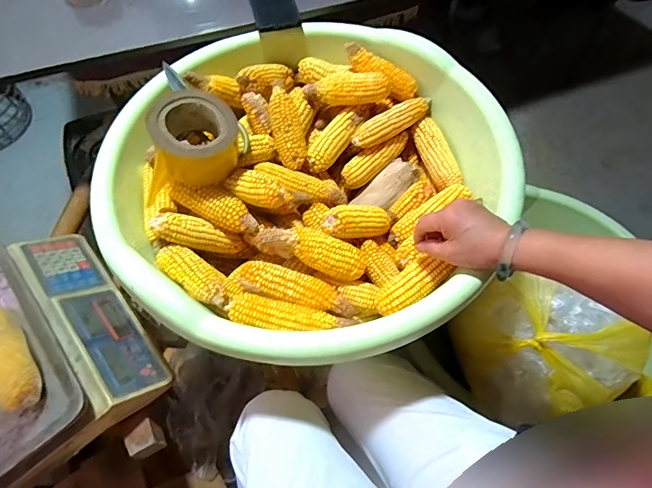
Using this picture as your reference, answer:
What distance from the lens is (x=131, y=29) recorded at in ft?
4.00

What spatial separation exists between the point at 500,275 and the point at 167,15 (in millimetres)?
1279

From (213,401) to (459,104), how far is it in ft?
2.40

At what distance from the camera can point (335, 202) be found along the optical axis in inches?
23.73

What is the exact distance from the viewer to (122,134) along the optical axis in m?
0.58

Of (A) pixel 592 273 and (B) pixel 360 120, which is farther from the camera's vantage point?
(B) pixel 360 120

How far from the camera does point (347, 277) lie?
54.7 cm

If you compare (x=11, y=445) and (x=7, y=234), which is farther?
(x=7, y=234)

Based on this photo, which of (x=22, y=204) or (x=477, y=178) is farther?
(x=22, y=204)

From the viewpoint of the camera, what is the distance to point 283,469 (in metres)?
0.44

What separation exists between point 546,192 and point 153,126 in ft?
2.92

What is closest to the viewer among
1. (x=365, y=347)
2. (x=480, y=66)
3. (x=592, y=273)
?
(x=592, y=273)

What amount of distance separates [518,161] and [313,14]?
0.46 m

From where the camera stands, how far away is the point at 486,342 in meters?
0.68

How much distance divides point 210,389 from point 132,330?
0.29 meters

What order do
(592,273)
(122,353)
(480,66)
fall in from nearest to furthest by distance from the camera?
(592,273) < (122,353) < (480,66)

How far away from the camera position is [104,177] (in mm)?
533

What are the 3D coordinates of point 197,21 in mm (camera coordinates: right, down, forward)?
(-407, -708, 1264)

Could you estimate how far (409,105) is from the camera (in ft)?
2.15

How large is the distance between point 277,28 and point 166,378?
582 millimetres

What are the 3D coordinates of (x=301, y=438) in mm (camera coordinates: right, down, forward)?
(-28, 223, 455)

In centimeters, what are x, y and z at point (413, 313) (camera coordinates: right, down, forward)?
(9.7, 7.7, 44.4)

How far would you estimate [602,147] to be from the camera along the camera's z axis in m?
1.36
